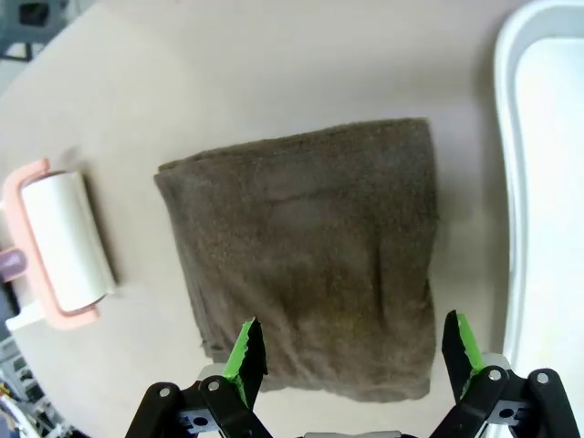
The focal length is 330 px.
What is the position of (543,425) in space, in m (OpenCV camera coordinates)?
(0.070, 0.054, 0.059)

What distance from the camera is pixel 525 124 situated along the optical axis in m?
0.126

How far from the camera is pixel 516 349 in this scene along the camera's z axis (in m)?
0.152

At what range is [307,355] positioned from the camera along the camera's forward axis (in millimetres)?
197

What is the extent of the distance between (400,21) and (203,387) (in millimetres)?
175

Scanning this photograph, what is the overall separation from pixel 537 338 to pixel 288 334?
155 mm

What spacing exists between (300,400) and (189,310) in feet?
0.348

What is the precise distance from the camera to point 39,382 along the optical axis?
0.489 m

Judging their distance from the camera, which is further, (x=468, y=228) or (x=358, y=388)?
(x=358, y=388)

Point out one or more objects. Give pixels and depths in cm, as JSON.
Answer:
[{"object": "cloth", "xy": [306, 245], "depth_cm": 17.9}]

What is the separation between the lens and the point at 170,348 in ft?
0.849

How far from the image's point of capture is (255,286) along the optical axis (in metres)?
0.197

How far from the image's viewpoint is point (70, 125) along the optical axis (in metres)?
0.231

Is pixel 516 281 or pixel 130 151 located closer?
pixel 516 281

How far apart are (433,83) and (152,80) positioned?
0.554ft

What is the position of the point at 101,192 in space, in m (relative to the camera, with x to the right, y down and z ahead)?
(-0.148, -0.029, 0.236)

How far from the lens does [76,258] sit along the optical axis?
221 mm

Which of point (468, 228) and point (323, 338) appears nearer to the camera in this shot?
point (468, 228)
